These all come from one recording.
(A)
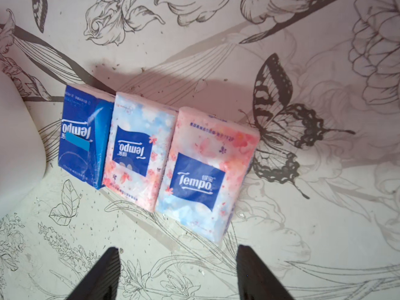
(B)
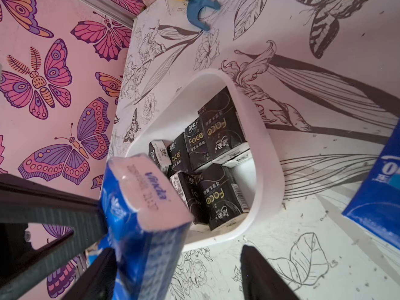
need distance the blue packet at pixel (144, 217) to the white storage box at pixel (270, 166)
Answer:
13.2 cm
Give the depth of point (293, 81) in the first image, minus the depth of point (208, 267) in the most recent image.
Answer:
-13.1 cm
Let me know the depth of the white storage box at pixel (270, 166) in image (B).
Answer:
18.0 cm
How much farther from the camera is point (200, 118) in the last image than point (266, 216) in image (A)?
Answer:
11.8 cm
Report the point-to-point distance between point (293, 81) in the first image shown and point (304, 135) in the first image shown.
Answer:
3.3 cm
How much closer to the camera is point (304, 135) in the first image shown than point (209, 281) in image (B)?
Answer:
12.4 cm
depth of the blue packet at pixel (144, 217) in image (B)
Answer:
7.5 cm
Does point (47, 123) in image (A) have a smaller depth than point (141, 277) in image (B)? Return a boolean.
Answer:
False
